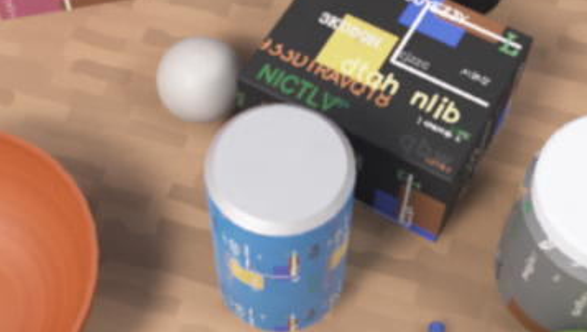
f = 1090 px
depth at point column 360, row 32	57.2 cm
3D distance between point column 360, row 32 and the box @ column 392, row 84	3.6 cm
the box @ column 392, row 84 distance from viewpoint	55.6 cm
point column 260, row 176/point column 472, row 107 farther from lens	Point column 472, row 107
